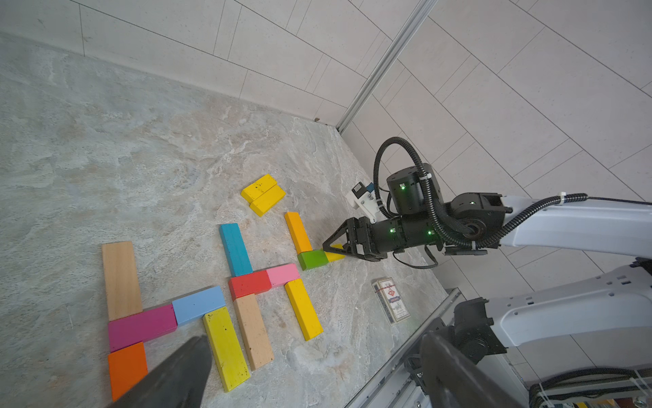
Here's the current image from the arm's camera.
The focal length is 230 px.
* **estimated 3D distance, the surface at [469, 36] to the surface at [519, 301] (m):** 0.688
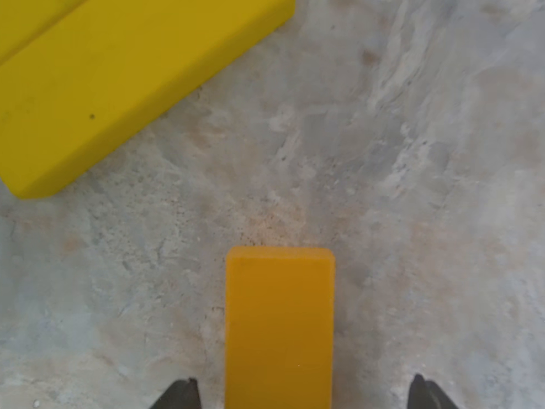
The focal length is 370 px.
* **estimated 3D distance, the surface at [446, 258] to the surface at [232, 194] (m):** 0.063
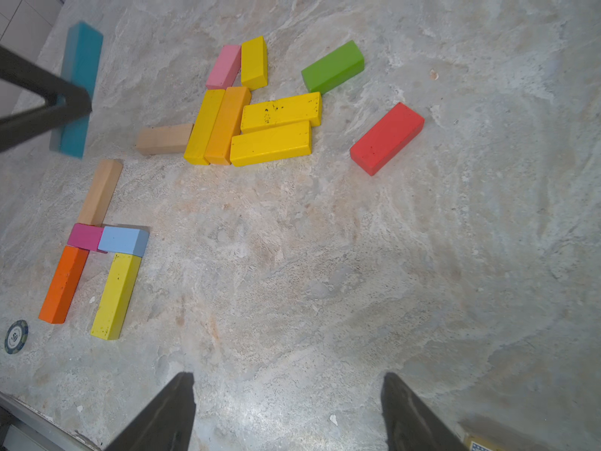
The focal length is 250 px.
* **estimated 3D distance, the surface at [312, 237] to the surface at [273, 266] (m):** 0.046
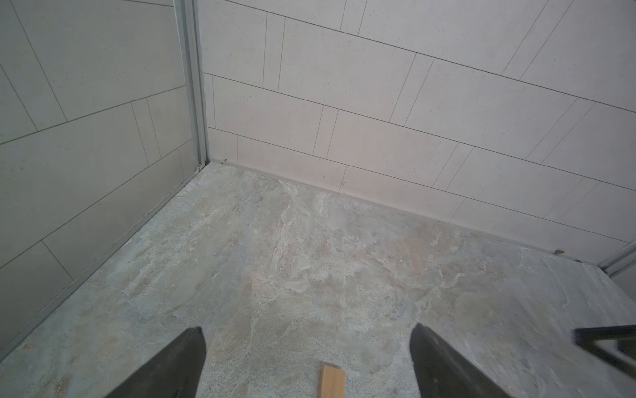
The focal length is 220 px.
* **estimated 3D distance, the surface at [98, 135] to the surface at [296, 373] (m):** 0.428
